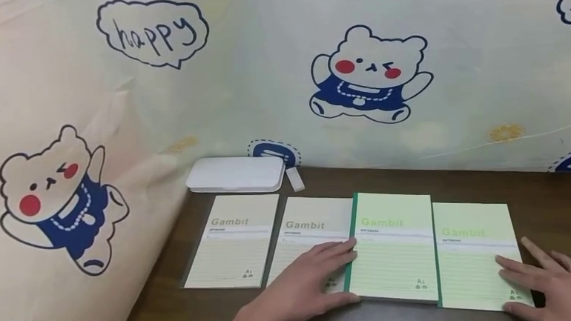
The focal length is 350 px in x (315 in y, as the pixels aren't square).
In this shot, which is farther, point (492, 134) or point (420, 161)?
point (420, 161)

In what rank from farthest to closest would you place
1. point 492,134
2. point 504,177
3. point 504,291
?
point 504,177
point 492,134
point 504,291

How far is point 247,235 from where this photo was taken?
0.70 m

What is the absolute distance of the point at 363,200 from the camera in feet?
2.15

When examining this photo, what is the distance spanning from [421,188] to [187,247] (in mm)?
470

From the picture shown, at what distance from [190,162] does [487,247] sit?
2.091 feet

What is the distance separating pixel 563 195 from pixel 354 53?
51.2 centimetres

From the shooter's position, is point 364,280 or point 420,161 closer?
point 364,280

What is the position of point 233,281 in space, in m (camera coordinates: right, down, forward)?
(-0.086, 0.233, 0.636)

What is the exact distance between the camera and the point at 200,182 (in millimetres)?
825

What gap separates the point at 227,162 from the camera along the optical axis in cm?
83.4

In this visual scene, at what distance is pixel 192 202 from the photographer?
802mm

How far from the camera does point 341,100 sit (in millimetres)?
579

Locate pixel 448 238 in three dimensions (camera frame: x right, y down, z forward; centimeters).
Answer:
(29.1, 15.6, 59.0)

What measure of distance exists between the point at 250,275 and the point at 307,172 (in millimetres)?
253

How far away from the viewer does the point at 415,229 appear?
23.42 inches

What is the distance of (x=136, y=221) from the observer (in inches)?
25.08

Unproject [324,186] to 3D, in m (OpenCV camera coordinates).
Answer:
(0.083, 0.058, 0.715)

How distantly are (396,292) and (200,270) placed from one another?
0.35 metres

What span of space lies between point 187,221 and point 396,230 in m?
0.42

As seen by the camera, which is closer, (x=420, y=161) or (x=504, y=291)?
(x=504, y=291)

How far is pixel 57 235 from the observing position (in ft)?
1.64

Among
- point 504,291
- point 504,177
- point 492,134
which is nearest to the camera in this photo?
point 504,291
